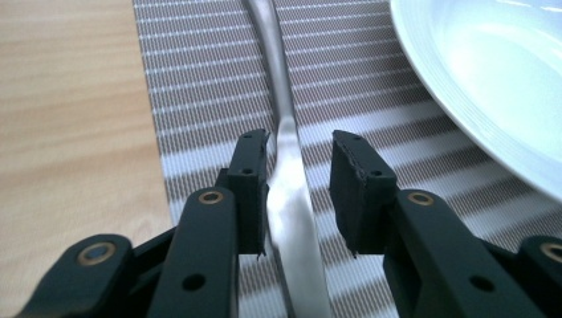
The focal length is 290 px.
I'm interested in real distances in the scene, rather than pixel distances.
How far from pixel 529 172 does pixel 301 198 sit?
9.3 cm

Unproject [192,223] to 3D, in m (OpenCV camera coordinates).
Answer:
(-0.020, 0.014, 0.064)

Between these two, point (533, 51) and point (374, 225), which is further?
point (533, 51)

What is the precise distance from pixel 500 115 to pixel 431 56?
66 millimetres

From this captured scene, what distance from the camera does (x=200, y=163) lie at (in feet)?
0.436

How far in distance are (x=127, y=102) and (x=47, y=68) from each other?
4.5 cm

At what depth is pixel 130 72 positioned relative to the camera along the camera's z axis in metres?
0.149

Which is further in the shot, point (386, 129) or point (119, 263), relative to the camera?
point (386, 129)

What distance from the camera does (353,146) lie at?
0.091 metres

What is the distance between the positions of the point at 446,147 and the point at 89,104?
0.611 ft

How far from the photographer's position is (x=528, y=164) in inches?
4.74

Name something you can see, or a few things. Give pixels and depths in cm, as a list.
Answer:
- long silver metal knife (292,199): 11.9 cm
- brown-and-white striped placemat (199,80): 15.3 cm
- round white plate (489,85): 17.7 cm

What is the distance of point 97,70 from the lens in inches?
5.76

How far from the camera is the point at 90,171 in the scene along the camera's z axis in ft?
0.406

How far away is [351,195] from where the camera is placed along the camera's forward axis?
0.083 meters

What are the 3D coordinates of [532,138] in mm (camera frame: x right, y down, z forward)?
(143, -12, 163)

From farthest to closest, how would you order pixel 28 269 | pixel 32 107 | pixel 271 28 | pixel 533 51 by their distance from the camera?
pixel 533 51 > pixel 271 28 > pixel 32 107 > pixel 28 269

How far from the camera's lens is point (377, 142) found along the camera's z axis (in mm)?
153
